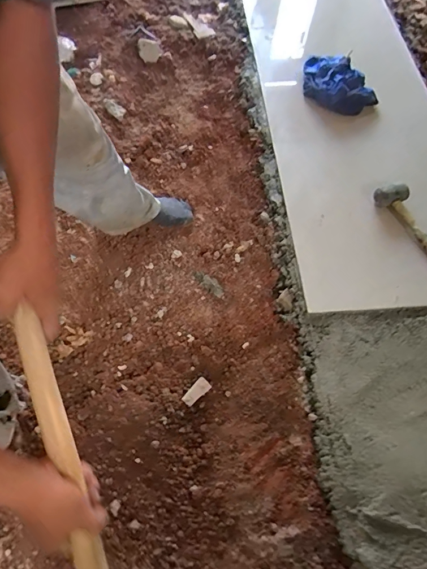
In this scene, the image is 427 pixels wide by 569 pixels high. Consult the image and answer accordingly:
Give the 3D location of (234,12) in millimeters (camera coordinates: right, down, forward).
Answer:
(80, -1018, 1482)

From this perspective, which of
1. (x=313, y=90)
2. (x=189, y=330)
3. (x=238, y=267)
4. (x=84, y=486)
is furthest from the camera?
(x=313, y=90)

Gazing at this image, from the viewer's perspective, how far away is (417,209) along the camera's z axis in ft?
3.702

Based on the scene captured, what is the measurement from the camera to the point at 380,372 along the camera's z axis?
36.47 inches

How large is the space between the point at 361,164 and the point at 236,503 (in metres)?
0.982

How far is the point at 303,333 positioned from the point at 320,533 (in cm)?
42.1

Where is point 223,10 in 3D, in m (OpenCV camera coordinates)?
(0.039, -1.047, 1.511)

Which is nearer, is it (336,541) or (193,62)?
(336,541)

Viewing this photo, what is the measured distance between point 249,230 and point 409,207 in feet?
1.548

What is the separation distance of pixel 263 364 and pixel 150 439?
0.322 metres

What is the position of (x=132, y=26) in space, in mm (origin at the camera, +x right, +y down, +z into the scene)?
(-304, -961, 1476)

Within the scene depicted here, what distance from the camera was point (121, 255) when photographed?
41.69 inches

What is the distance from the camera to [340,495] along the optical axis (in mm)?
806

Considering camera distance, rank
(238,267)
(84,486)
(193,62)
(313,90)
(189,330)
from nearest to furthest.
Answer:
(84,486) → (189,330) → (238,267) → (313,90) → (193,62)

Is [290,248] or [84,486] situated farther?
[290,248]

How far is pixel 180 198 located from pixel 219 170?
6.79 inches

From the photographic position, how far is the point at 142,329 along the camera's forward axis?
96.8cm

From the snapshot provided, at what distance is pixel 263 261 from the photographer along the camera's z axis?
1.080 m

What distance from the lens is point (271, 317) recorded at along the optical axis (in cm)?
101.1

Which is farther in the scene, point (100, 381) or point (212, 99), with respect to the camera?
point (212, 99)

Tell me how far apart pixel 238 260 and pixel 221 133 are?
494 mm

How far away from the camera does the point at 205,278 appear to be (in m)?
1.036

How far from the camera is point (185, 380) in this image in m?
0.904
